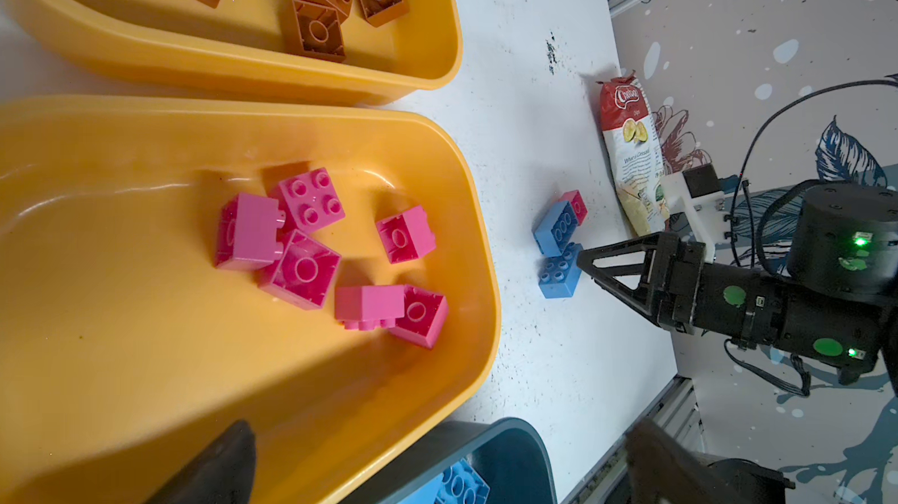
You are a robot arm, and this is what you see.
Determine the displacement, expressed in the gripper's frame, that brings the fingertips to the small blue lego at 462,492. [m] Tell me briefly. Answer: Go 0.017 m right, 0.203 m down and 0.101 m forward.
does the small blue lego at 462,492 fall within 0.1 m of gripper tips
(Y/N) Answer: N.
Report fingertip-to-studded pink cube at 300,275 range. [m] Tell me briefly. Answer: Looks like 0.144 m.
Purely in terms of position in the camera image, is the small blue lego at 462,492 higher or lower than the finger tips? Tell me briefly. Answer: The small blue lego at 462,492 is lower in the camera image.
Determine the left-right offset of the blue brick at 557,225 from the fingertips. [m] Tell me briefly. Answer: 0.134 m right, approximately.
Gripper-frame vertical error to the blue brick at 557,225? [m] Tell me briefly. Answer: You'd move 0.113 m down.
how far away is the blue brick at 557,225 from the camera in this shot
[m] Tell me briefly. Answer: It's roughly 0.432 m from the lens.
